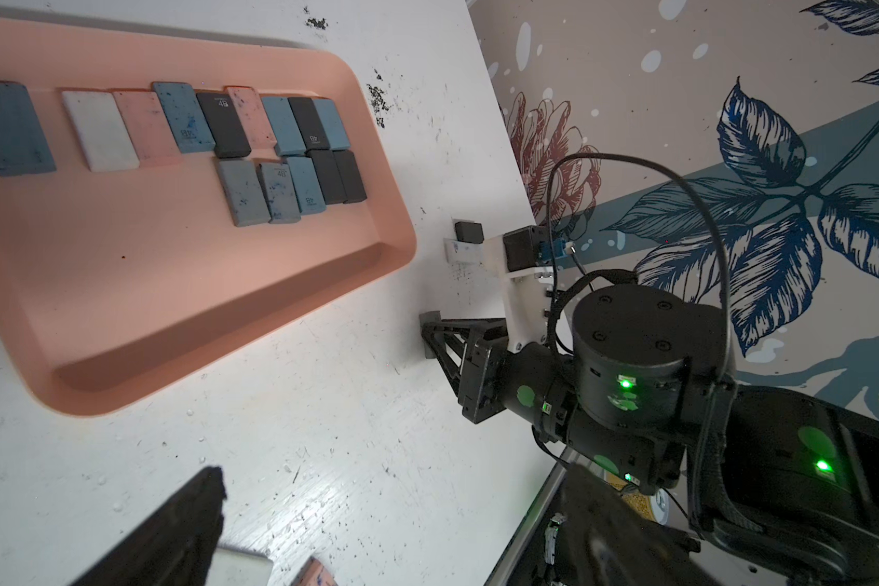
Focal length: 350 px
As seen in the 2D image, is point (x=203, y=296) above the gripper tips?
Yes.
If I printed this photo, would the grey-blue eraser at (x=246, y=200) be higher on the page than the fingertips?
Yes.
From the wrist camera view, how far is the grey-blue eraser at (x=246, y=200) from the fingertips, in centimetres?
About 22.2 cm.
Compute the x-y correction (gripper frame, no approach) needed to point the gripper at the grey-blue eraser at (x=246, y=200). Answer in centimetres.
Left by 10.7 cm / up by 2.2 cm.
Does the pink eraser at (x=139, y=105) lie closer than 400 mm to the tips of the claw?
Yes.
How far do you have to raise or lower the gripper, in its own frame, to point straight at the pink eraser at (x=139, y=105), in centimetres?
Up by 8.2 cm.
